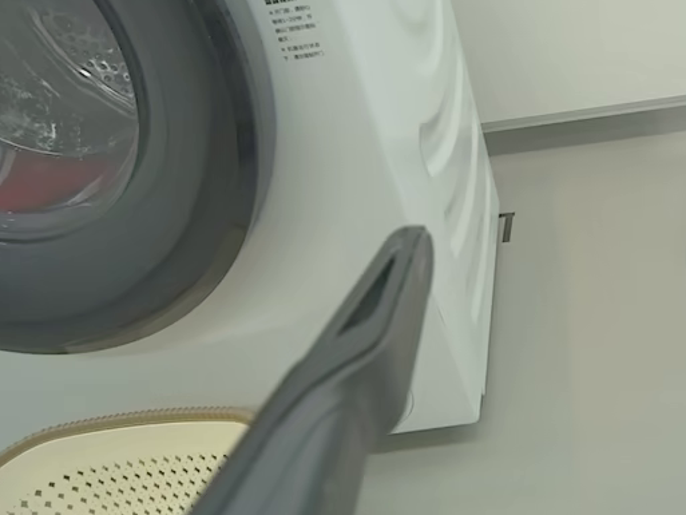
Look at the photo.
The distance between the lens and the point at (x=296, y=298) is 59.6cm.
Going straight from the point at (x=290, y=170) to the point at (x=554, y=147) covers 75.5cm.
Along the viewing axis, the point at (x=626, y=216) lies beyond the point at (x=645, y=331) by 19.7cm.
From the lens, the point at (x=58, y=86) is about 59.5cm away.
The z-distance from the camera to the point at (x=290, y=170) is 52.5cm.
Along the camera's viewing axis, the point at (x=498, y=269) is 90.0cm out.
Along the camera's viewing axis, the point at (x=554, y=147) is 114.5cm out.
